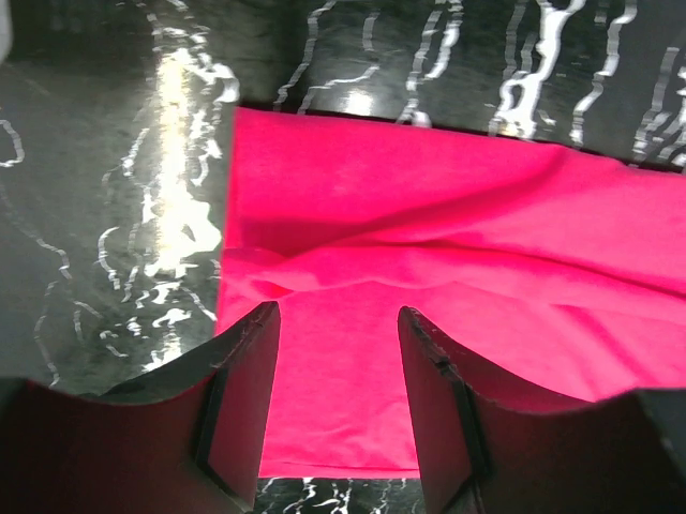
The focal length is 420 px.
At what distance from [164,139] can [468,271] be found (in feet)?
0.595

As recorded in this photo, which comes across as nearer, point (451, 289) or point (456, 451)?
point (456, 451)

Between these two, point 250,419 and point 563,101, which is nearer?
point 250,419

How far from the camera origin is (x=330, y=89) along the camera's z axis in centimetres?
20.2

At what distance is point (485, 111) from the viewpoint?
21.9 cm

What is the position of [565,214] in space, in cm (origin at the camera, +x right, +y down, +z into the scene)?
(13.1, -2.7, 24.6)

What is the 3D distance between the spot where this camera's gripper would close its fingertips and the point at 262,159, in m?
0.099

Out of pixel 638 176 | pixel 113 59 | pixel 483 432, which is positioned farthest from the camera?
pixel 638 176

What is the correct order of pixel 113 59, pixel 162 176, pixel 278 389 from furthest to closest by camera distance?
1. pixel 278 389
2. pixel 162 176
3. pixel 113 59

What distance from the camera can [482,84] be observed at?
0.212 metres

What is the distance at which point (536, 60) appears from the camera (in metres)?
0.209

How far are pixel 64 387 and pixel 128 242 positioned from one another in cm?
12.2

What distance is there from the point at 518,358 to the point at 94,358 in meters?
0.297

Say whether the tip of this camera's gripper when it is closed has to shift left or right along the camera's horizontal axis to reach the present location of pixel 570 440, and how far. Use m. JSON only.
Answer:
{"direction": "right", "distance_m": 0.027}

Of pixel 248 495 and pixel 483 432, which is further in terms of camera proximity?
pixel 248 495

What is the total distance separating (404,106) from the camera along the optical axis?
0.212 metres

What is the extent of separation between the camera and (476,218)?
9.39 inches

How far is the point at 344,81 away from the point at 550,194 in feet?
0.439

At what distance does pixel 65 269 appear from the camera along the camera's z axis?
0.754 ft

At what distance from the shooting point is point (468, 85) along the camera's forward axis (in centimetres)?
21.1

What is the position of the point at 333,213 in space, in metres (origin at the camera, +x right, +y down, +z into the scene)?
(-0.006, -0.026, 0.229)

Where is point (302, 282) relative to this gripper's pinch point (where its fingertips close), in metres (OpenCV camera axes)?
(-0.019, -0.008, 0.063)

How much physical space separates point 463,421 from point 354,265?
0.155 metres

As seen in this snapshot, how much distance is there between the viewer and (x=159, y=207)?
220 mm

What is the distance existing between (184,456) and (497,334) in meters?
0.276

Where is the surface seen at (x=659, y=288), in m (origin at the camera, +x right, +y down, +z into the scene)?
(0.225, 0.020, 0.295)

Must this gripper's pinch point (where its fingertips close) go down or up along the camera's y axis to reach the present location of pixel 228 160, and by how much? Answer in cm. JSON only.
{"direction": "up", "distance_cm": 7.1}
